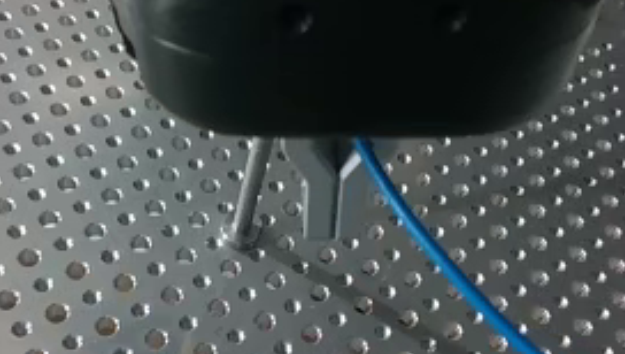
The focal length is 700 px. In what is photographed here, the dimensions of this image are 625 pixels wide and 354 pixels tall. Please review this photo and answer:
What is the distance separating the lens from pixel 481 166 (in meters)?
0.369

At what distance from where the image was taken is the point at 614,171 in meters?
0.388

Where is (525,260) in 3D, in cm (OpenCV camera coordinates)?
(10.1, 4.0, 33.7)

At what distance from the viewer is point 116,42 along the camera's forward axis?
36.8cm

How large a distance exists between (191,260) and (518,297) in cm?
14.9

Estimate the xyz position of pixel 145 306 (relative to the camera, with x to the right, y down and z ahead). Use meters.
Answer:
(-0.068, 0.053, 0.282)

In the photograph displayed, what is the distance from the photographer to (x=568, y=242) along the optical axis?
350mm

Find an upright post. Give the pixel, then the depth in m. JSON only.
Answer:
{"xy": [249, 194], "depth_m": 0.285}

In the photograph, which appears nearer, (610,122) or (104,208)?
(104,208)

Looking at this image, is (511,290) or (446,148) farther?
(446,148)

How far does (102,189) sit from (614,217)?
10.09 inches

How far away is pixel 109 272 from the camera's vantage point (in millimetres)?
287

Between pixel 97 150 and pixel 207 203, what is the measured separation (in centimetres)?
5.8

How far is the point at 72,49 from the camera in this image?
35.8 cm

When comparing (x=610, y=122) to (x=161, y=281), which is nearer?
(x=161, y=281)

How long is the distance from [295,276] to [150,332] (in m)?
0.067

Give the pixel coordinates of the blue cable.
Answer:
(483,304)

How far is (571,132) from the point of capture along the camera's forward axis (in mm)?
399

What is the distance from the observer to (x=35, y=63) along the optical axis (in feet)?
1.138
